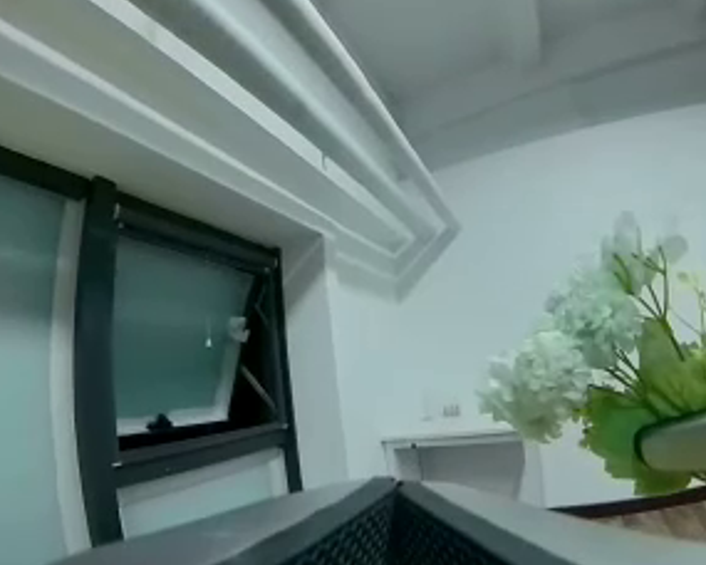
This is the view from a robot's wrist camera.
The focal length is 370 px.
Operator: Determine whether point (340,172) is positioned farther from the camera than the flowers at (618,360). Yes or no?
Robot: Yes.
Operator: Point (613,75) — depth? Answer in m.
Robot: 2.07 meters.
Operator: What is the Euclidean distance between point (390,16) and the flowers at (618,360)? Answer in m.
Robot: 2.64 meters.
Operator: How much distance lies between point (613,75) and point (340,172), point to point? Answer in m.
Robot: 2.07 meters.
